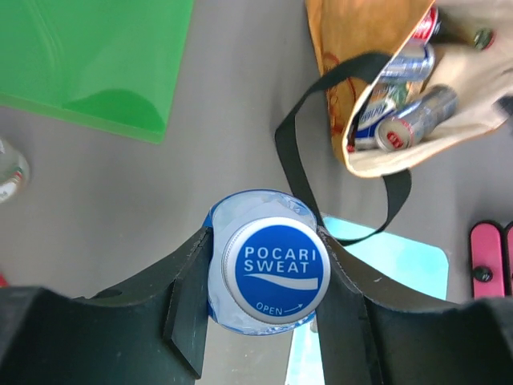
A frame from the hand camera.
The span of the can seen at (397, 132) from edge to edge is 2 in.
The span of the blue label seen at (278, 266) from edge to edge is 1 in.
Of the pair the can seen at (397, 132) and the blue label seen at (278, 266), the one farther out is the can.
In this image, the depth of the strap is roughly 11 in.
